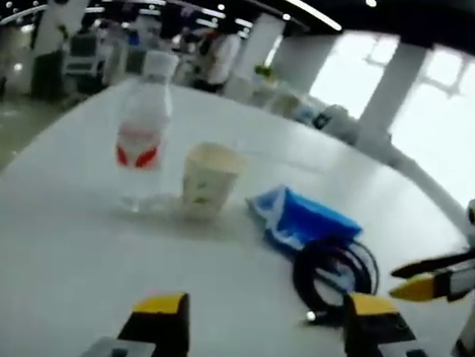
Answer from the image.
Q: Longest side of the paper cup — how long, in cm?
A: 9.3 cm
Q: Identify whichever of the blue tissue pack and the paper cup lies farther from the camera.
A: the blue tissue pack
